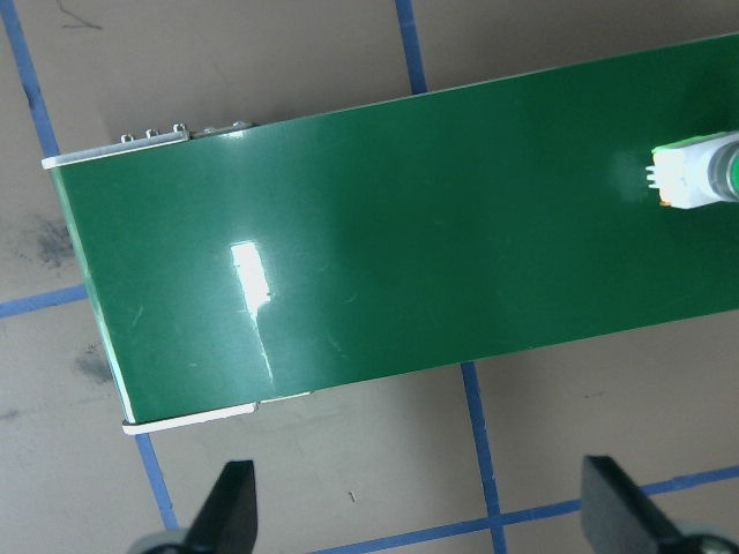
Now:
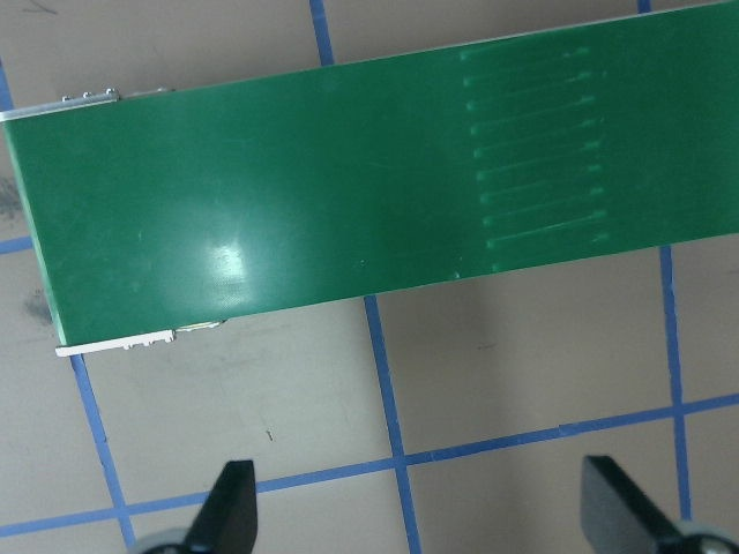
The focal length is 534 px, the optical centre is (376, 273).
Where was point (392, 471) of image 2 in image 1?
[487, 531]
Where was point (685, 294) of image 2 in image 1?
out of view
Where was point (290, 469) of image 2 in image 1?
[374, 531]
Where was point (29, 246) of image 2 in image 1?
[80, 298]
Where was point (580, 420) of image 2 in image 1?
[696, 471]
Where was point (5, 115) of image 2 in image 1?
[58, 161]
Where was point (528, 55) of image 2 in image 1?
[675, 71]
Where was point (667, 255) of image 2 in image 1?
out of view
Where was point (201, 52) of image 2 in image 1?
[270, 71]
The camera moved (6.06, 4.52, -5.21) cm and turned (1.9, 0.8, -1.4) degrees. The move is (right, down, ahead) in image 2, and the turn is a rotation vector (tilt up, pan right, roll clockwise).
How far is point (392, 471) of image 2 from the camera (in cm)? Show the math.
Same point in image 1: (487, 531)
Lens distortion: small
With the camera's turn undone = (487, 531) rotated by (-1.9, -0.8, 1.4) degrees = (474, 555)
Parallax in y = 555 - 471 = 84 px
Pixels from centre = 555 - 273 = 282 px
Depth = (focal length * move down - pixels from centre * move ahead) / parallax = (534 * 4.52 - 282 * (-5.21)) / 84 = (2413.68 - (-1469.22)) / 84 = 3882.9 / 84 = 46.2 cm
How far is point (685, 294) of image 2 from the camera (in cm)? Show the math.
Same point in image 1: out of view, so can't triangulate
Depth ~ 43.8 cm
